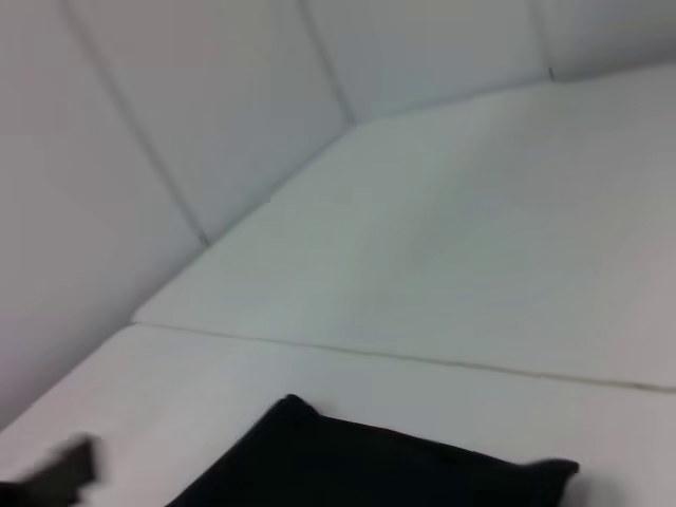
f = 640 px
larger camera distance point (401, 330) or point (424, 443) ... point (401, 330)
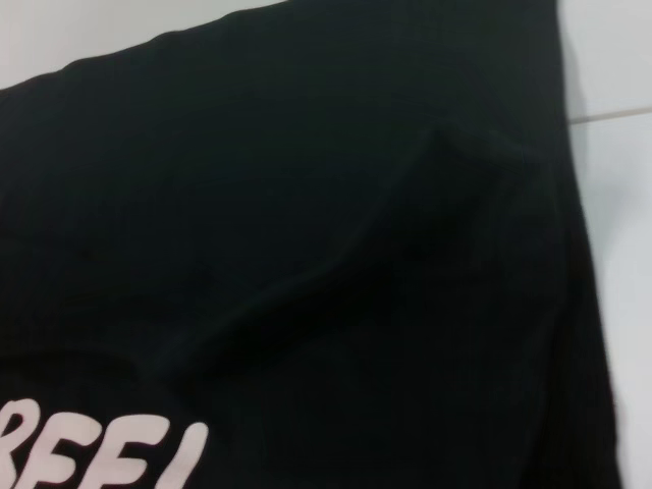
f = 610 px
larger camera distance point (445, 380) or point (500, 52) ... point (500, 52)
